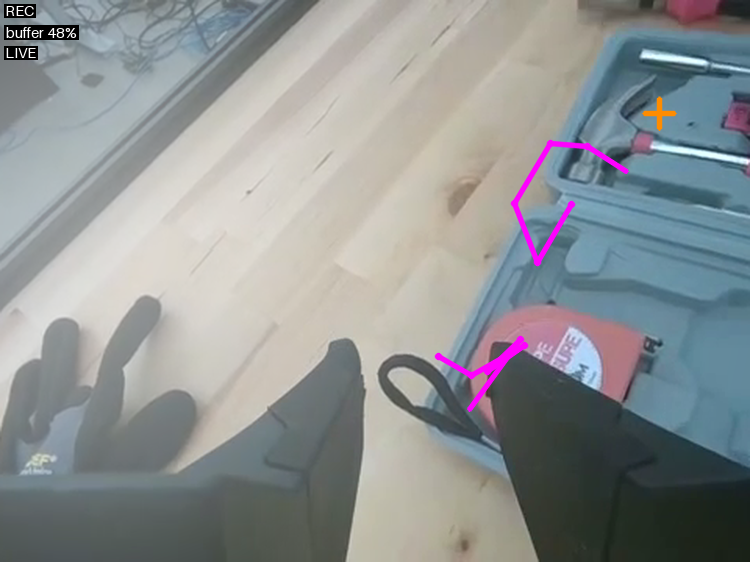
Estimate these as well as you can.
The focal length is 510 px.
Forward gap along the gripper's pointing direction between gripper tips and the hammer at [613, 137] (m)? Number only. 0.170
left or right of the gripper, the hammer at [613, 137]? right
